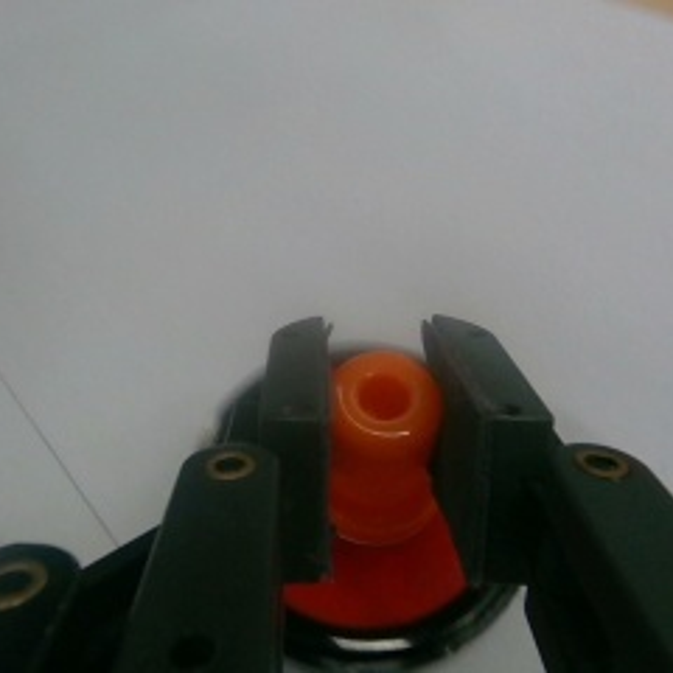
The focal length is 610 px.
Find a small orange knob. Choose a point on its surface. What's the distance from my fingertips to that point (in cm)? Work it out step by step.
Where the fingertips would meet: at (372, 371), depth: about 11.2 cm
Small orange knob: at (385, 385), depth: about 9.5 cm
Ahead = object depth - fingertip depth = 9.5 - 11.2 = -1.7 cm
Right of the fingertips: about 0.1 cm
Down from the fingertips: about 0.1 cm
Straight-line distance = sqrt(ahead^2 + right^2 + down^2) = sqrt((-1.7)^2 + 0.1^2 + 0.1^2) = 1.7 cm
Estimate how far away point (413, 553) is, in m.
0.093
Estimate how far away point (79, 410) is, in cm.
14.6
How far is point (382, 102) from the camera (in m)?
0.225
